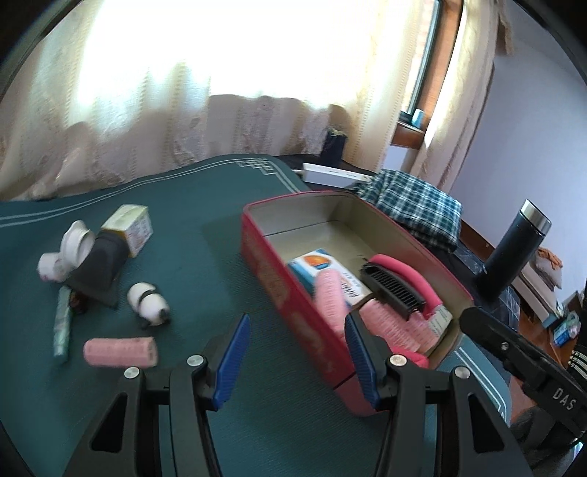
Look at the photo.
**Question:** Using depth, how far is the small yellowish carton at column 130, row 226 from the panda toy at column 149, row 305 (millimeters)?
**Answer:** 108 millimeters

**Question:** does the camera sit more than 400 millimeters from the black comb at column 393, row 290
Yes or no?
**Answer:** no

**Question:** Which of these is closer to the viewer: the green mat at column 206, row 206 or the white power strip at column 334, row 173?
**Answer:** the green mat

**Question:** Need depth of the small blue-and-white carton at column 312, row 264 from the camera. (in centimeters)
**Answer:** 25.1 centimeters

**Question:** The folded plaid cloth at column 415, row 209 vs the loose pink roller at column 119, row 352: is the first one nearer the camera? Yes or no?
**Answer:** no

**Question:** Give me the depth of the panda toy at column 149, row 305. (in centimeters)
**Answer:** 16.8 centimeters

